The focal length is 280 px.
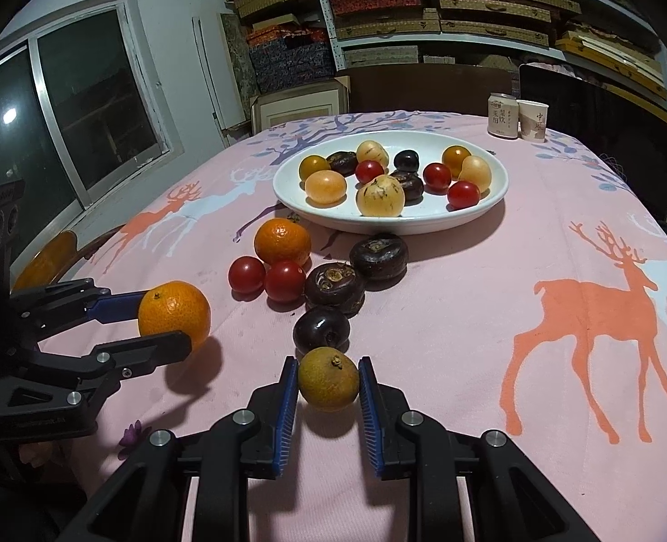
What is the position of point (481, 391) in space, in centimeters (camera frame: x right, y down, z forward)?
(7.8, 6.1, 12.2)

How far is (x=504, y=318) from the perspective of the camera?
0.504 feet

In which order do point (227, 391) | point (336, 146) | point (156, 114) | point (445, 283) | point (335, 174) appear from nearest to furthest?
1. point (227, 391)
2. point (445, 283)
3. point (335, 174)
4. point (336, 146)
5. point (156, 114)

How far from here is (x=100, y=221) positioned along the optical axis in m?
0.945

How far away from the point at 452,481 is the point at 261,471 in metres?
0.050

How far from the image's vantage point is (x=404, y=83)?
3.747 ft

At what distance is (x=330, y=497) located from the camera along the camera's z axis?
0.096 meters

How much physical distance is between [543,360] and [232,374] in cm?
19.1

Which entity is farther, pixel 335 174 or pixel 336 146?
pixel 336 146

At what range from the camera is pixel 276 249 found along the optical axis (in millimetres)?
198

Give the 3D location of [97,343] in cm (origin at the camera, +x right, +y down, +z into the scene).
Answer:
(-23.3, 6.5, 19.6)

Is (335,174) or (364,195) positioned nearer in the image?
(364,195)

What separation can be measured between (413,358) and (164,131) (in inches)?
64.28

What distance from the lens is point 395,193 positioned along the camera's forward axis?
8.56 inches

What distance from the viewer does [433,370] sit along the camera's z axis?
139mm

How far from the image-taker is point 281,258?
0.200 meters

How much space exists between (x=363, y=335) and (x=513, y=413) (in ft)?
0.330

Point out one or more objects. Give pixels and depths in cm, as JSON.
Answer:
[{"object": "mandarin", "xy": [174, 314], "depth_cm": 13.0}, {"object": "small brown-green fruit", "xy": [328, 385], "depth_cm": 10.4}]
